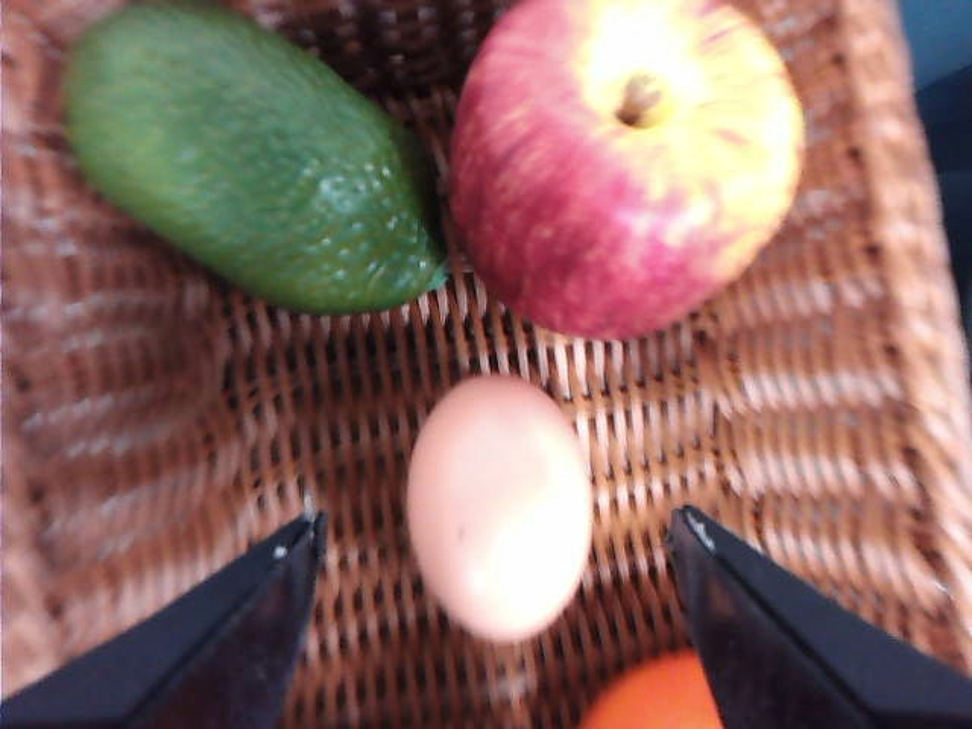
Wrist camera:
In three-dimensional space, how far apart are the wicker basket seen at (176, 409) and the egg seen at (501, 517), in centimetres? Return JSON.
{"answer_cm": 8.2}
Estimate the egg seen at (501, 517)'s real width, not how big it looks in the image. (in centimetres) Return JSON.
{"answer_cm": 4.2}
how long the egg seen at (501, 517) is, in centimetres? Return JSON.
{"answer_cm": 5.9}
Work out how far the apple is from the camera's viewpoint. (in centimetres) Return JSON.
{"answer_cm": 12.0}
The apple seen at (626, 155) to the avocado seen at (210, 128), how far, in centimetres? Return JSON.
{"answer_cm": 7.6}
